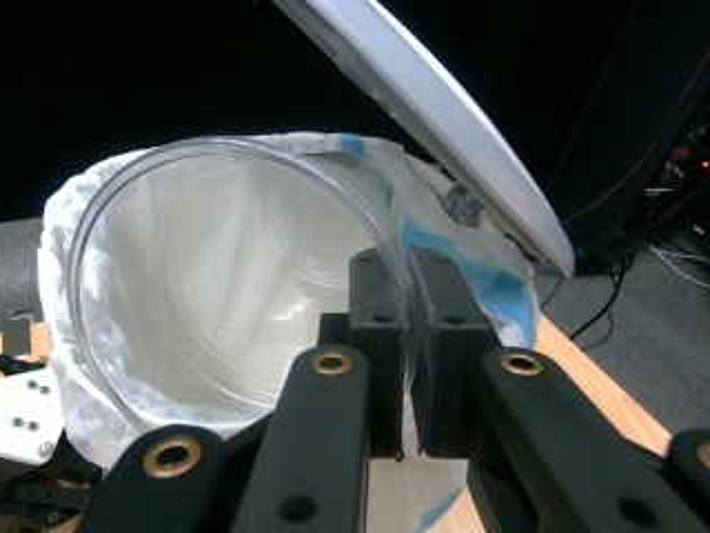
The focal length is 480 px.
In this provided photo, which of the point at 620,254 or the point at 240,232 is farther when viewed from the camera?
the point at 620,254

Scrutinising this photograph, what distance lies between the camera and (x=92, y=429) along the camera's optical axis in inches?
6.42

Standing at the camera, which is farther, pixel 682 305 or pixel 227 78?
pixel 682 305

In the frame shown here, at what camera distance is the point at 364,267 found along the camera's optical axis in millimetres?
103

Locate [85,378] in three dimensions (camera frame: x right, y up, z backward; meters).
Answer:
(-0.085, -0.036, -0.151)

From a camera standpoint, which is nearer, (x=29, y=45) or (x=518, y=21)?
(x=29, y=45)

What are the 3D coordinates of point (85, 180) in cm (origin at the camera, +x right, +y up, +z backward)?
(-13.0, 4.1, -23.0)

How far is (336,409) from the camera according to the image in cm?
6.2

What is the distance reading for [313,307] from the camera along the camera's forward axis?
0.550 feet

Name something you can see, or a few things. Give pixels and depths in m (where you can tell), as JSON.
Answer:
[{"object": "lid", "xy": [435, 114], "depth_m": 0.112}, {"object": "clear plastic cup", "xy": [216, 300]}]

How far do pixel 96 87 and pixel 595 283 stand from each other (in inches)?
63.57

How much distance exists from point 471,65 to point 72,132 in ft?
3.697

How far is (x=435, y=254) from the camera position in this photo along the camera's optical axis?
0.116 meters

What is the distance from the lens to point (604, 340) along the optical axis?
1.461 m

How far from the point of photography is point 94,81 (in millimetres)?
1088

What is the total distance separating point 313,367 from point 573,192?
1.649 m

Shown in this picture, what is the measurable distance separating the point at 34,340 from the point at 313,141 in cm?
34.0

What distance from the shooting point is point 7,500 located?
25.4cm
